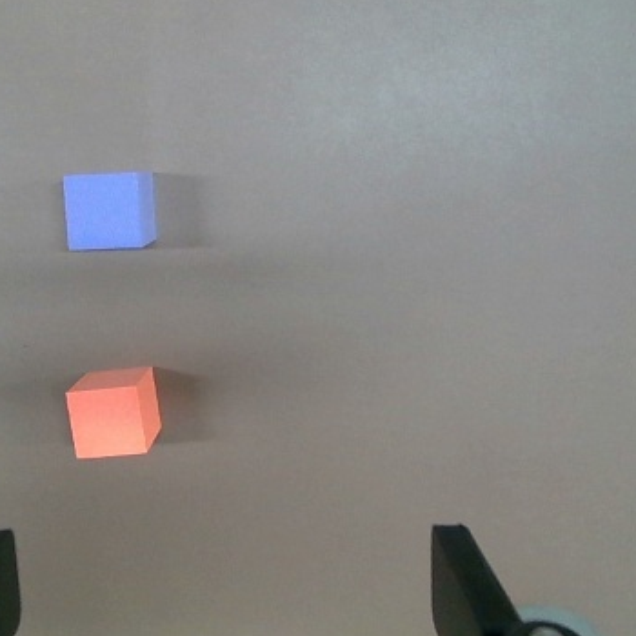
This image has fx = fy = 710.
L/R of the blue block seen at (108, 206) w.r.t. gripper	left
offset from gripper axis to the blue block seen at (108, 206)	left: 11.5cm and up: 7.4cm
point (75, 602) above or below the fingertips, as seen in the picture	below
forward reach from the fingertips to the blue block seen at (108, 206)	40.7cm
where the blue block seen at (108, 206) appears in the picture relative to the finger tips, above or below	above
